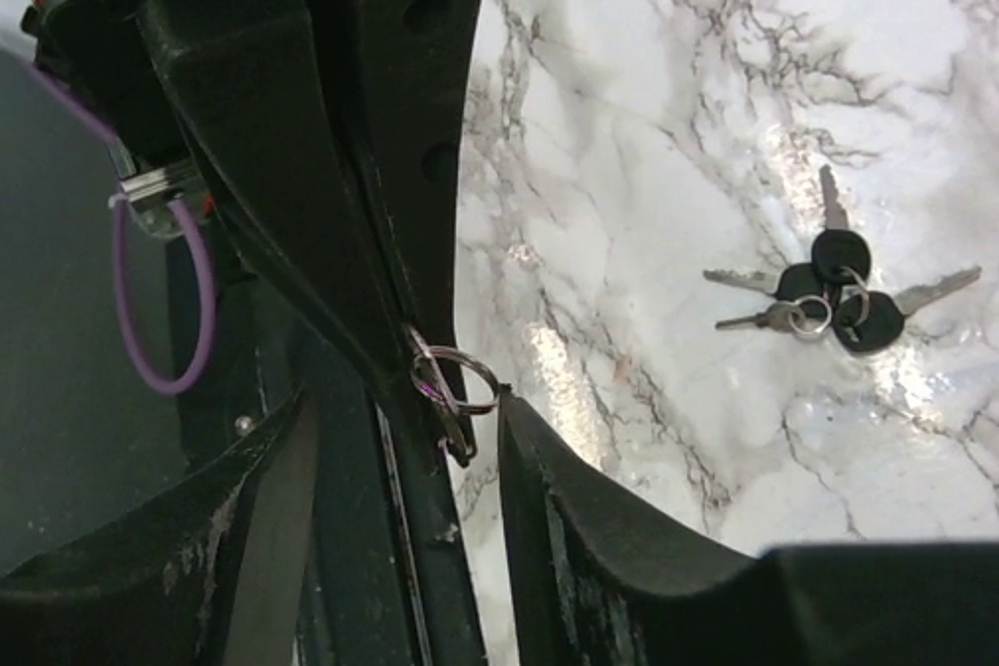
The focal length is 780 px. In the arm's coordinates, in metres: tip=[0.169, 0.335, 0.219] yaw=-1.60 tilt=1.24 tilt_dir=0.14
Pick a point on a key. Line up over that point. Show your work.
Key: at (451, 406)
Going straight down, the gripper lands at: (465, 434)
Gap right in the image ≈ 0.000 m
Gap up in the image ≈ 0.006 m
Image right, in the arm's axes = (cos(yaw), sin(yaw)) = (cos(-1.60), sin(-1.60)) = (-0.029, -1.000)
Image up, in the arm's axes = (-sin(yaw), cos(yaw)) = (1.000, -0.029)
Move = gap right × image right + gap up × image up = 0.000 × (-0.029, -1.000) + 0.006 × (1.000, -0.029) = (0.006, 0.000) m
New position = tip + move = (0.169, 0.335) + (0.006, 0.000) = (0.175, 0.335) m
Length of the move = √(0.006² + 0.000²) = 0.006 m
Lined up before moving (within 0.02 m)? 0.006 < 0.02, so yes
